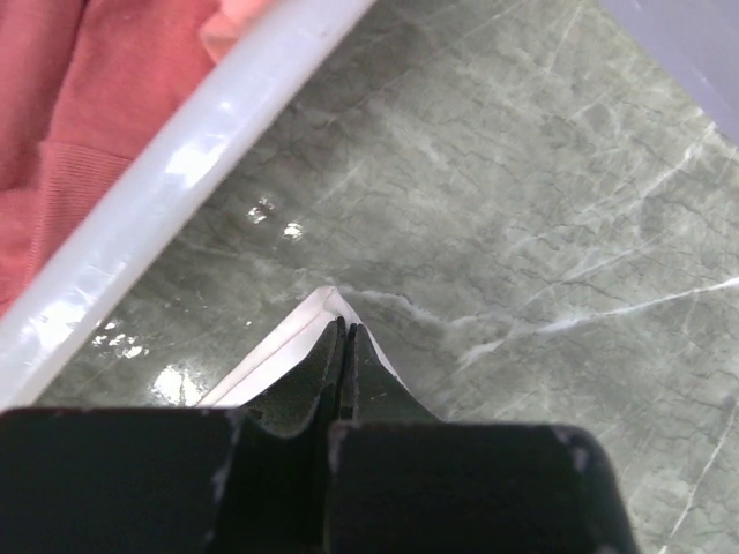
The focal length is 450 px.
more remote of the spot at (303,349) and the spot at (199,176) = spot at (303,349)
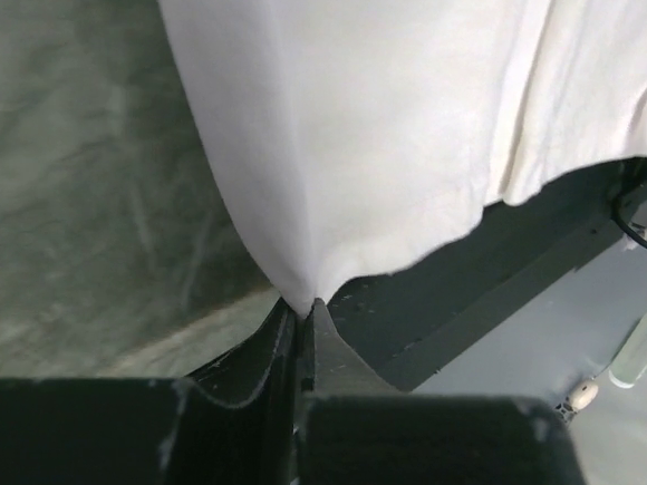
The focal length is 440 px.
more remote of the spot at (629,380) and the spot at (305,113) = spot at (629,380)
